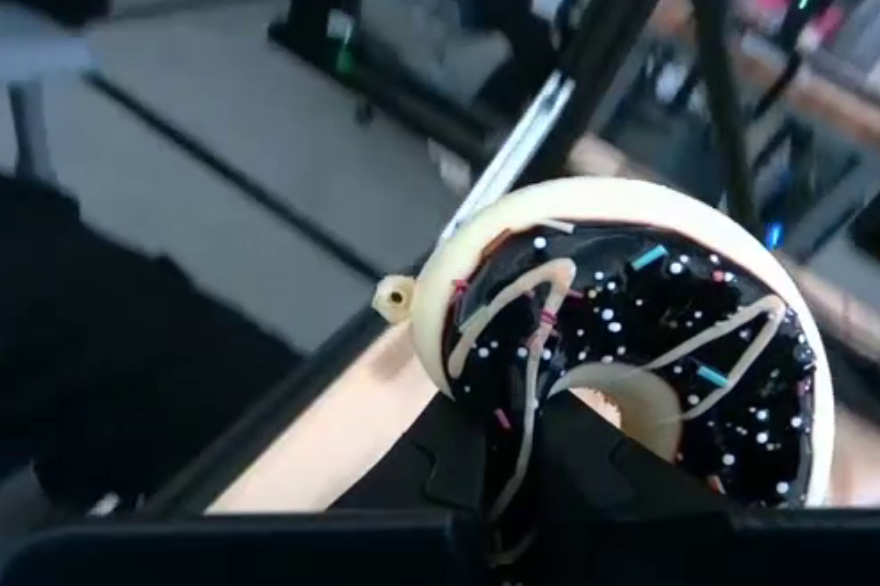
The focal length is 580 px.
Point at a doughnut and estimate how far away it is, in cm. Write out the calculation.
Location: (601, 289)
Edges: (415, 350), (819, 338)
Span in the image = √((819 - 415)² + (350 - 338)²) = 404 px
Actual span ≈ 6.2 cm
Depth = focal length · actual span / span in the image = 580 · 6.2 / 404 = 8.9 cm
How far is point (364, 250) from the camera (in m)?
1.661
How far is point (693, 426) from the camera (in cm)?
8.8
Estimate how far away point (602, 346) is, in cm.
8.7
